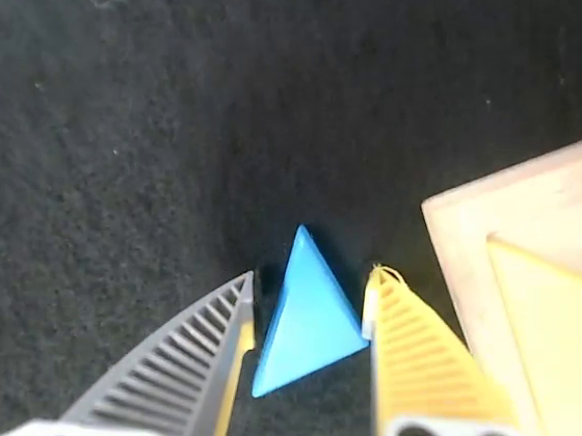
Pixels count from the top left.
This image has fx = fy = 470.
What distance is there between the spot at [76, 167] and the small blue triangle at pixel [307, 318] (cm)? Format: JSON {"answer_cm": 6.3}
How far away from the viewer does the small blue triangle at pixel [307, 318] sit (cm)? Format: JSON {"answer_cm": 11.0}
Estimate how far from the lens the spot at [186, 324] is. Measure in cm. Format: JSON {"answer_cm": 10.2}
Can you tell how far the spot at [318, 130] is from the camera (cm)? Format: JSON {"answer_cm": 10.2}
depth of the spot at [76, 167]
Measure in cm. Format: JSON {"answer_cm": 10.8}
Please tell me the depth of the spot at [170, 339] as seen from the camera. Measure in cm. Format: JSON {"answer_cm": 9.8}
